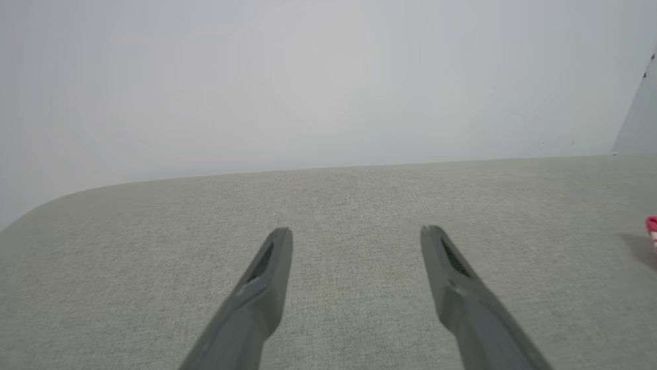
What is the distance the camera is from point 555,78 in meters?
0.601

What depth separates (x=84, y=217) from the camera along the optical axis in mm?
378

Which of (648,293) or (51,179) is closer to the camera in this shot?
(648,293)

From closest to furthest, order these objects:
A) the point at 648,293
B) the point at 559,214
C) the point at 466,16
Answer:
1. the point at 648,293
2. the point at 559,214
3. the point at 466,16

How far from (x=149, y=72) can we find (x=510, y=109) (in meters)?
0.664

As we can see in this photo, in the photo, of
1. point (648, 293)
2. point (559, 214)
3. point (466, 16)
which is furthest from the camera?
point (466, 16)

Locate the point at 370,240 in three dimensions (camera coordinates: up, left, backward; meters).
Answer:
(-0.051, -0.038, -0.294)

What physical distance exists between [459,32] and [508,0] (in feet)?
0.314

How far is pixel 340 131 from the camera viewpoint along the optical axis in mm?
627

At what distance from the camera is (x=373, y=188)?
377mm

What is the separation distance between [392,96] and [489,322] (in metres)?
0.574

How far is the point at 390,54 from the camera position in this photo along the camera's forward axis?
561 mm

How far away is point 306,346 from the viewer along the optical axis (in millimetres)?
209

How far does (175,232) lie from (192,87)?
327mm

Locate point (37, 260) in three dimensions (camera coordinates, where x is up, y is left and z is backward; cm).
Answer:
(-7.1, 27.2, -31.6)

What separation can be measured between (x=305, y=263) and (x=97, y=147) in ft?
1.750

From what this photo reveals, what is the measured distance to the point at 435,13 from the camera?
0.530 m

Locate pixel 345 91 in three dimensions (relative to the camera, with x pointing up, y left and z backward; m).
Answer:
(0.169, -0.030, -0.588)

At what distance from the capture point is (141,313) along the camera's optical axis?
24.5 centimetres

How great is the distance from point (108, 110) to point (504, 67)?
712mm

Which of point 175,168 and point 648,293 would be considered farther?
point 175,168

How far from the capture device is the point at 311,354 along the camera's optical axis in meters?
0.205

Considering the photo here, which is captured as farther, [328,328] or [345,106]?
[345,106]
